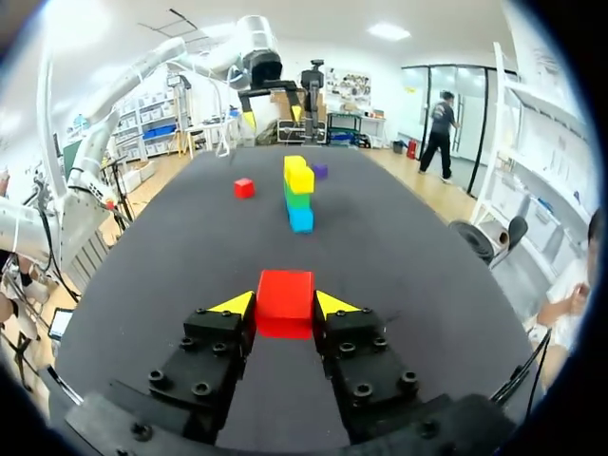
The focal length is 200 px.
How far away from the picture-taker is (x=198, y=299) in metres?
0.20

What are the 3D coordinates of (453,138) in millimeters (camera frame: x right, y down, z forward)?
(3063, -1569, 2613)

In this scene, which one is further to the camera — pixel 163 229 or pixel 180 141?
pixel 180 141

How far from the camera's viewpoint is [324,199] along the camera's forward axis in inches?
16.15

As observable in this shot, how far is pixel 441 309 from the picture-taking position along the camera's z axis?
7.18 inches

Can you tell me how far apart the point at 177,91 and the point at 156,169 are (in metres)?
1.80

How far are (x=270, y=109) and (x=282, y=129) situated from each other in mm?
622

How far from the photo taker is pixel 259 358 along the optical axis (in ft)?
0.50

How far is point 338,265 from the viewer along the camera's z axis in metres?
0.26

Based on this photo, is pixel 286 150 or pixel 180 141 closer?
pixel 286 150

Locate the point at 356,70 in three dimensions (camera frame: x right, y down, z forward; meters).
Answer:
(1.520, -3.495, 3.510)

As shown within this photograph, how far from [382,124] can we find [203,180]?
196.40 inches

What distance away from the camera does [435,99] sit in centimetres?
273.9

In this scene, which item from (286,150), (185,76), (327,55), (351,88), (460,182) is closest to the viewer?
(286,150)

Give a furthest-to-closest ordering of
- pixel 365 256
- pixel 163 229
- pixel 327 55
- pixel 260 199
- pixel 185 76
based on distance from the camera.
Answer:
pixel 327 55 → pixel 185 76 → pixel 260 199 → pixel 163 229 → pixel 365 256

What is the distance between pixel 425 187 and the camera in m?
2.41

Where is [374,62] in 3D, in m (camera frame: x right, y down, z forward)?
(1.992, -3.797, 3.349)

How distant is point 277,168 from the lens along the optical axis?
1.859 ft

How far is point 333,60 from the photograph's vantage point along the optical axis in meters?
3.37

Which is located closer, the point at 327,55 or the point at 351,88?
the point at 327,55

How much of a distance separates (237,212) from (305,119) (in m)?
2.61

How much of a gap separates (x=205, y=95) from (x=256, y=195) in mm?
4466

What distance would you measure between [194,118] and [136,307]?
15.499ft
